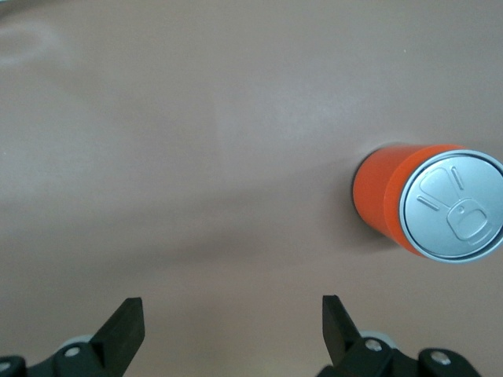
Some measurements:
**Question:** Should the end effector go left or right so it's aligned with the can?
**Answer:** right

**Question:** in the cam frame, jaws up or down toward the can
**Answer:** up

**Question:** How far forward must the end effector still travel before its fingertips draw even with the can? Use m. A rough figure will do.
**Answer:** 0.26

